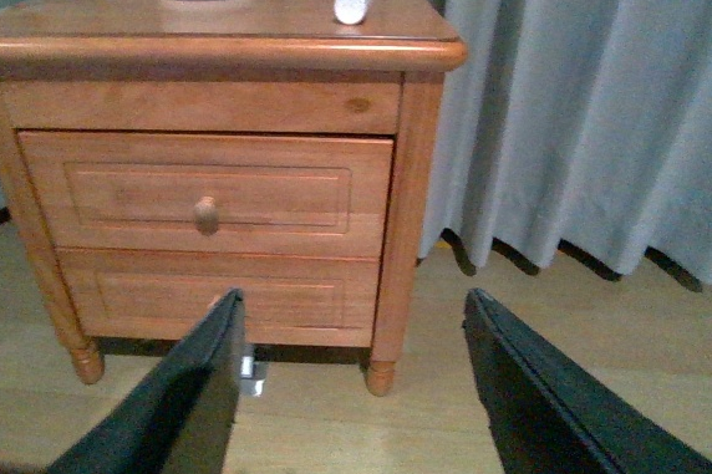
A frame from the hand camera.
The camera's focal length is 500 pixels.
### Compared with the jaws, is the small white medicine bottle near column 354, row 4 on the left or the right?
Right.

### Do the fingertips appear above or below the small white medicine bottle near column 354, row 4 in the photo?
Below.

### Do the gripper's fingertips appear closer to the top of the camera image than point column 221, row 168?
No.

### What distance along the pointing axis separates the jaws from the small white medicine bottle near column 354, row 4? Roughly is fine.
0.41 metres.

